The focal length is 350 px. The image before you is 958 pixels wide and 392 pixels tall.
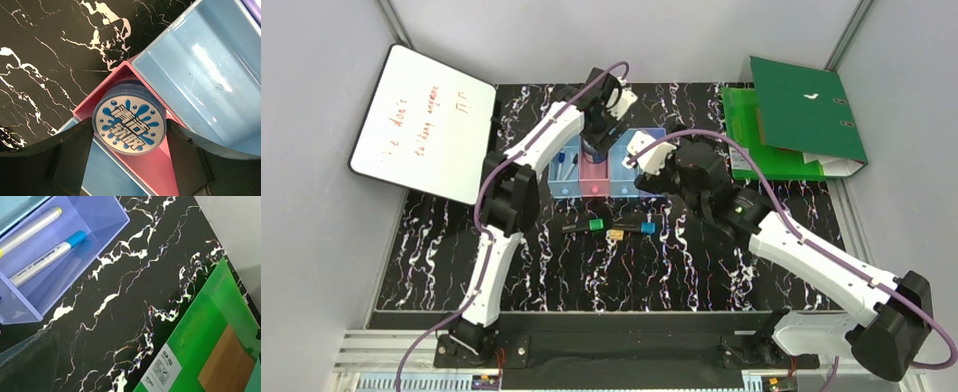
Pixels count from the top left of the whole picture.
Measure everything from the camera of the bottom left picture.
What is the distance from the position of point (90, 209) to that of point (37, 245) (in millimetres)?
79

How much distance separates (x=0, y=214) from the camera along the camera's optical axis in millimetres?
383

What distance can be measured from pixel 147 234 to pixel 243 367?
1.014 feet

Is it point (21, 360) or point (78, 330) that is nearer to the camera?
point (21, 360)

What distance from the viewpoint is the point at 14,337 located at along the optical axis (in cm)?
38.1

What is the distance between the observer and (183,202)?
1.989 feet

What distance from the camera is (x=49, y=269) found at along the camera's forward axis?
410 millimetres

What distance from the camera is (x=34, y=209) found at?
33.6 centimetres

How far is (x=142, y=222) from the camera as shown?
531 mm

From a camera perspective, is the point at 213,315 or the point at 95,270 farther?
the point at 213,315

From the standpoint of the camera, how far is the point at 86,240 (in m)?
0.443

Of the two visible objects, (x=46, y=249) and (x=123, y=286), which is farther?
(x=123, y=286)

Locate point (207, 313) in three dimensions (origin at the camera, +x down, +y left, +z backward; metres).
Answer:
(0.033, -0.130, -0.586)

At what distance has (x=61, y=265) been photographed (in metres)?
0.413

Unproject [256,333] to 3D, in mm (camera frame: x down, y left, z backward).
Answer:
(80, -252, -691)

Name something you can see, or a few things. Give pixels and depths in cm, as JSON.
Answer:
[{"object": "large green binder", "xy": [221, 377], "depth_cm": 59.0}, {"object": "purple bin", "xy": [61, 214], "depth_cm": 43.3}]

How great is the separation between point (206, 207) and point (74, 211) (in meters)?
0.283

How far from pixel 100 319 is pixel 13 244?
0.141 metres
